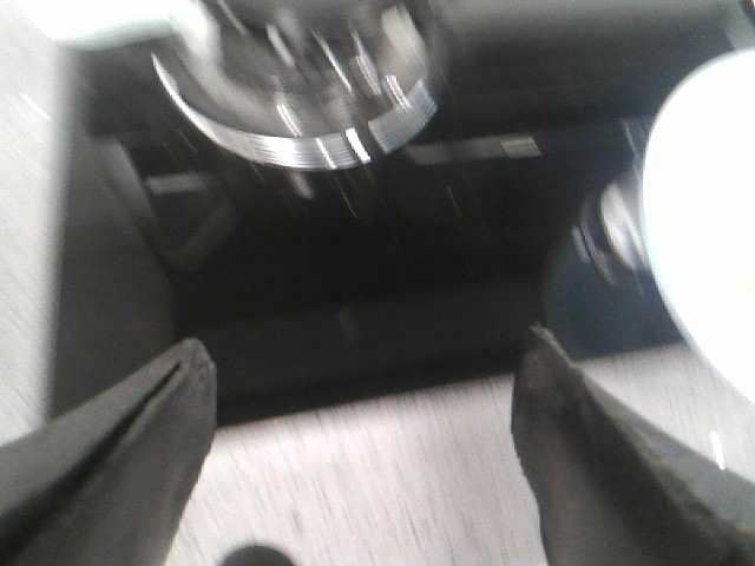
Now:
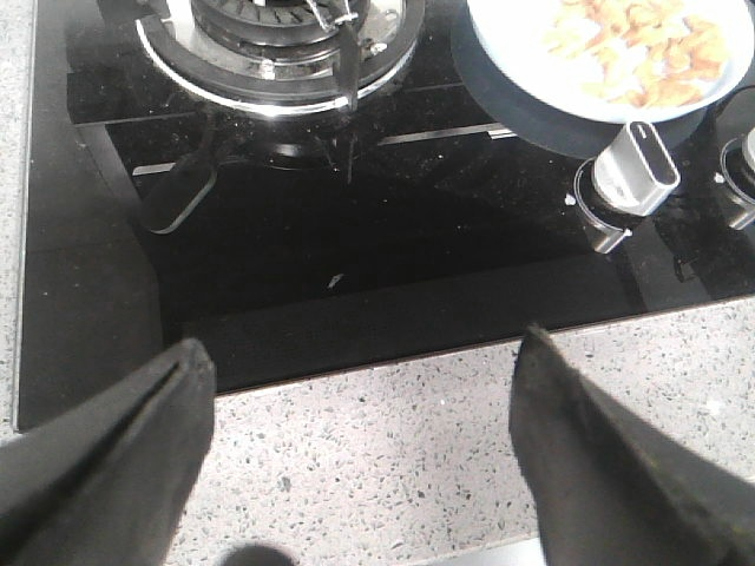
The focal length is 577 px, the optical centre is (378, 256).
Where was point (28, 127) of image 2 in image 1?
[49, 159]
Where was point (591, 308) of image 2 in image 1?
[597, 343]
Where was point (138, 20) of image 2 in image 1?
[154, 52]
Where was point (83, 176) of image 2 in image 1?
[101, 207]
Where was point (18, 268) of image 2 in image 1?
[37, 297]
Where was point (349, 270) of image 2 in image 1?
[358, 300]
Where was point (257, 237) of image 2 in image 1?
[269, 269]
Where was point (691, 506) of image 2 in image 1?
on the gripper
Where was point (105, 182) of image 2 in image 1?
[123, 213]
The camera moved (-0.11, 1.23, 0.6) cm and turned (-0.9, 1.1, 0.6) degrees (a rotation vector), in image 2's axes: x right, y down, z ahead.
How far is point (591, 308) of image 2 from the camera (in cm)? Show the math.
Match in image 1: (597, 343)
Lens distortion: small
With the camera's turn undone = (597, 343) rotated by (0.9, -1.1, -0.6) degrees = (585, 331)
Shift in y = 331 − 308 = 23 px
Pixels from centre = 331 − 256 = 75 px
Depth = (focal length × move down − pixels from centre × move ahead) / shift = (577 × 1.23 − 75 × 0.6) / 23 = (709.71 − 45) / 23 = 664.71 / 23 = 28.9 cm
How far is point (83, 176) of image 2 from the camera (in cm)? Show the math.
Match in image 1: (101, 207)
Lens distortion: small
With the camera's turn undone = (101, 207) rotated by (0.9, -1.1, -0.6) degrees = (86, 200)
Shift in y = 200 − 176 = 24 px
Pixels from centre = 200 − 256 = -56 px
Depth = (focal length × move down − pixels from centre × move ahead) / shift = (577 × 1.23 − (-56) × 0.6) / 24 = (709.71 − (-33.6)) / 24 = 743.31 / 24 = 31.0 cm
